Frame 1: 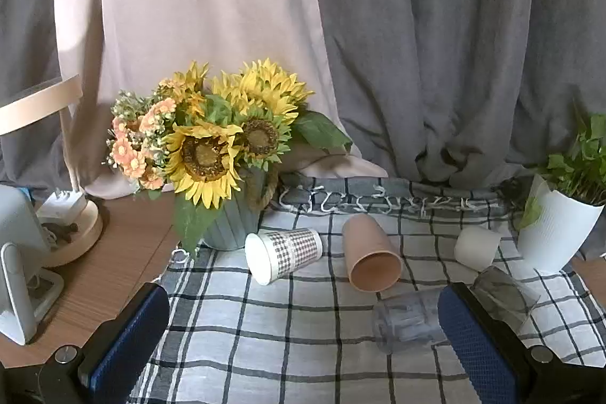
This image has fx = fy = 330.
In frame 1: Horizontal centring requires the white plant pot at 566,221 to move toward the left.
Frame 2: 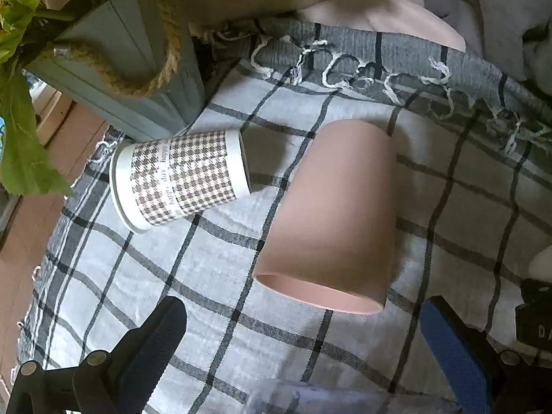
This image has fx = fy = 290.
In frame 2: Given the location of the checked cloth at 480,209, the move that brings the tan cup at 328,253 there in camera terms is 128 mm right, 22 mm up and 66 mm forward.
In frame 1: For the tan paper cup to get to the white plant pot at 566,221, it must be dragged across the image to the right.
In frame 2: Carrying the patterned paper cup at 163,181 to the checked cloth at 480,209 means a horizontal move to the right in the frame.
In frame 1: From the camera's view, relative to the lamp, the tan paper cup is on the right.
